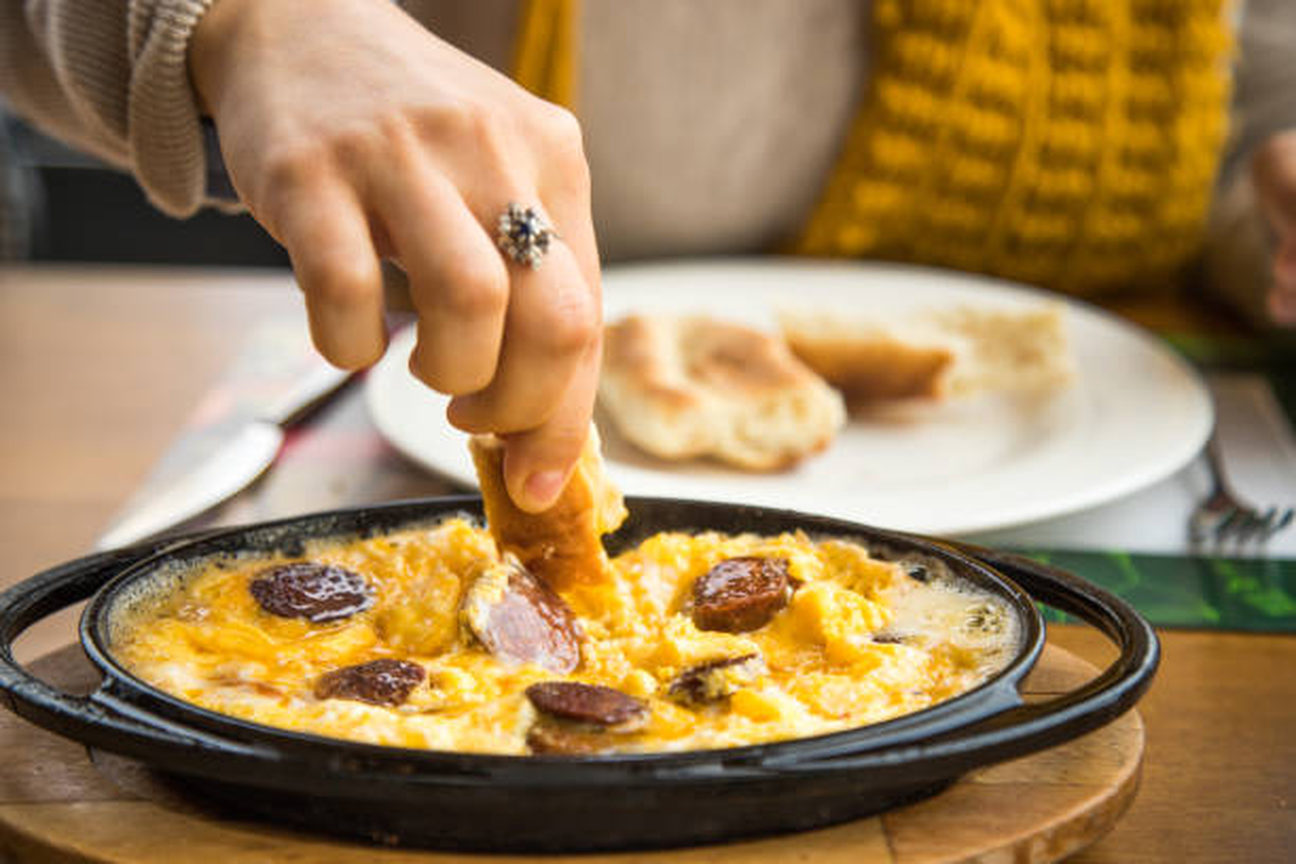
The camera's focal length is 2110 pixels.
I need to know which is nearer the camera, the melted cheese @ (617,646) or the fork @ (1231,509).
The melted cheese.
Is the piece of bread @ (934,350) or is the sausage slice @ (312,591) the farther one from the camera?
The piece of bread.
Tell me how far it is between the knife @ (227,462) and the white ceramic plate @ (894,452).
~19.7 centimetres.
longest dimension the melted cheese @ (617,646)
~18.5 centimetres.
